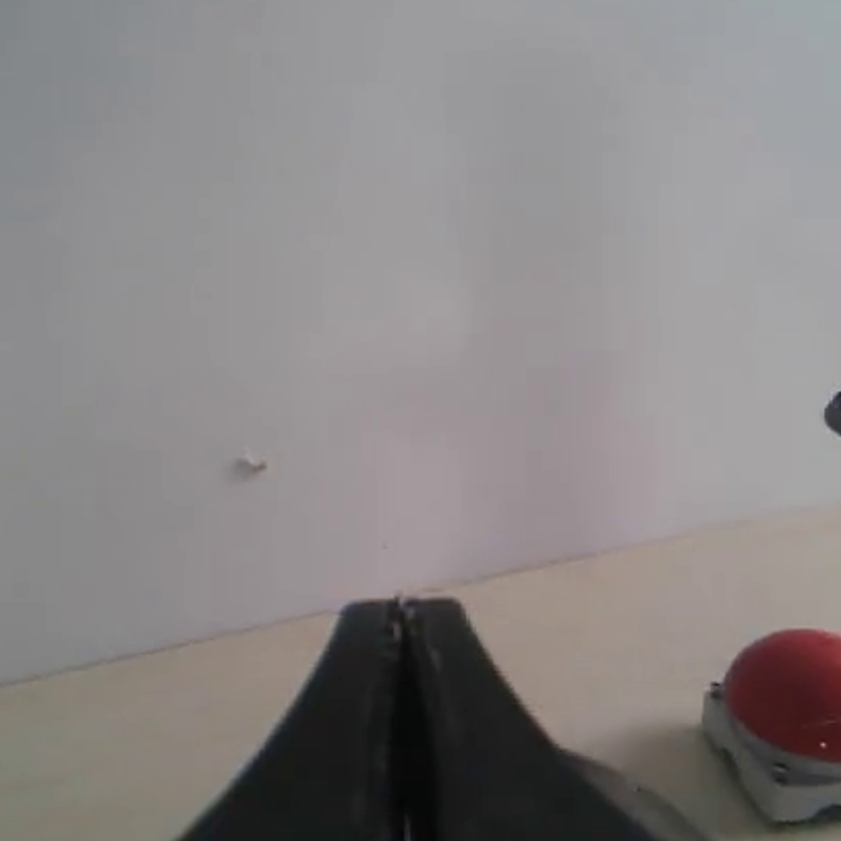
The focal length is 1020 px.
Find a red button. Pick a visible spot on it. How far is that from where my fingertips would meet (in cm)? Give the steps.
Where the fingertips would meet: pixel (403, 675), depth: about 12.0 cm
Red button: pixel (810, 692), depth: about 51.6 cm
Forward = object depth - fingertip depth = 51.6 - 12.0 = 39.6 cm
Right of the fingertips: about 21.0 cm
Down from the fingertips: about 11.3 cm
Total distance = sqrt(forward^2 + right^2 + down^2) = sqrt(39.6^2 + 21.0^2 + 11.3^2) = 46.2 cm
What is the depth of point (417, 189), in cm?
63.3
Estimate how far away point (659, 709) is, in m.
0.611
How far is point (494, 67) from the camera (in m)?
0.622
